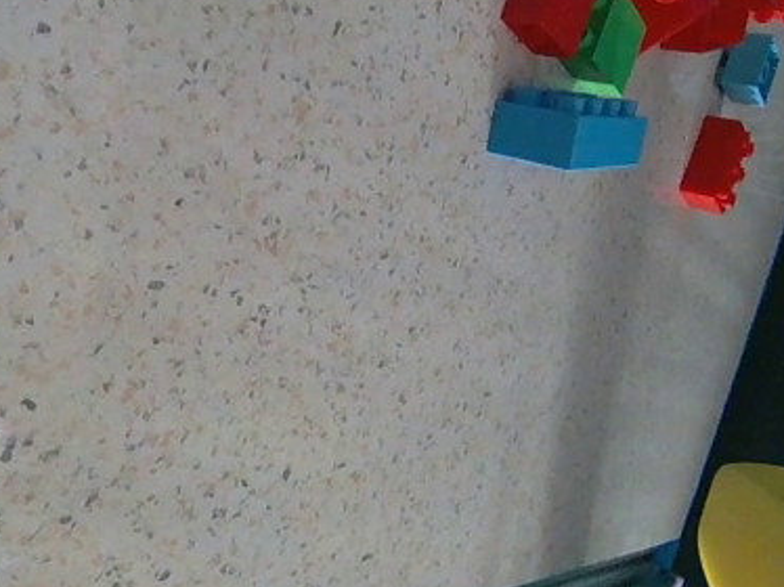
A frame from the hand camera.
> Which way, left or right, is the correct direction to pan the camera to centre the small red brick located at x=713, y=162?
right
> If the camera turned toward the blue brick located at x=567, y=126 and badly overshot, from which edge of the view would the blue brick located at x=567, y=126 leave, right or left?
left
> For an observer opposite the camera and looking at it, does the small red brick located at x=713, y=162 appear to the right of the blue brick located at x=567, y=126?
no
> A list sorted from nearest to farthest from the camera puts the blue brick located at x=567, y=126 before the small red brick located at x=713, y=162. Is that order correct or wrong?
correct
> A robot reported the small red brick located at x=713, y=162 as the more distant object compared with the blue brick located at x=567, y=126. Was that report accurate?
yes
